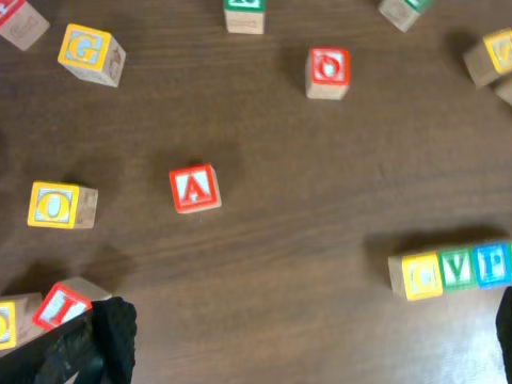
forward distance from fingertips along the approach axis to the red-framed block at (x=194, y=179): 16.0 cm
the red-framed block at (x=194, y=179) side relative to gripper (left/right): Left
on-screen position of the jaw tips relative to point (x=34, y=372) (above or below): Above
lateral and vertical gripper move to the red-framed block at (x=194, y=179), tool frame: Left: 8.0 cm; down: 3.0 cm
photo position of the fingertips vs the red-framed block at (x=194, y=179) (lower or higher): Lower
